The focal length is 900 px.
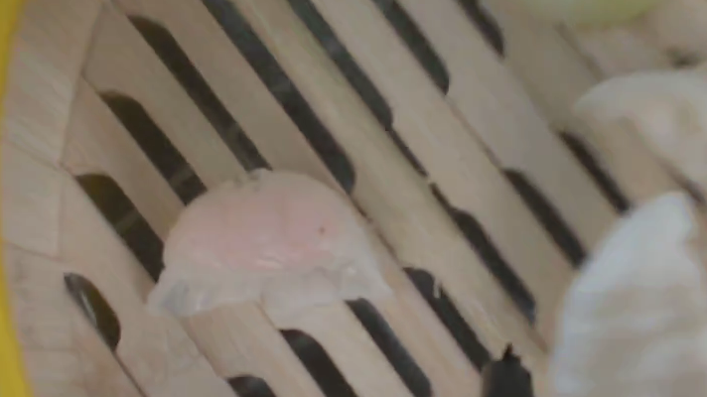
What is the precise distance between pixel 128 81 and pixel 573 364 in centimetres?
10.7

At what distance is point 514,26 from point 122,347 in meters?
0.10

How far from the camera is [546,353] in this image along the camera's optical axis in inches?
7.06

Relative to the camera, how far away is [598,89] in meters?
0.18

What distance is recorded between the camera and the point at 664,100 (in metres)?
0.18

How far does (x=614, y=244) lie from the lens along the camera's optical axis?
178mm

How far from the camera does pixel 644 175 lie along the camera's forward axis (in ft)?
0.60

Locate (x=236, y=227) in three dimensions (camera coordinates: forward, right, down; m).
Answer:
(0.176, -0.023, 0.006)

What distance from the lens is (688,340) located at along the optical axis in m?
0.17

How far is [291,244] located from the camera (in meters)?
0.18

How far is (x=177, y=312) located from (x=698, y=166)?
0.360ft

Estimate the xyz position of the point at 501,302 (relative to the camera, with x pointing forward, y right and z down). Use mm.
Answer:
(181, 30, 21)

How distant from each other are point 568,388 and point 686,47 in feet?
0.25

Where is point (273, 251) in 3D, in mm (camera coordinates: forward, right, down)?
(176, -16, 10)

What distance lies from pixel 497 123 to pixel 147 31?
2.96 inches

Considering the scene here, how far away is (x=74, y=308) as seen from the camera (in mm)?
187

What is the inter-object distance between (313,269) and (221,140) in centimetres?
3.3

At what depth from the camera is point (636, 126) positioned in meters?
0.18
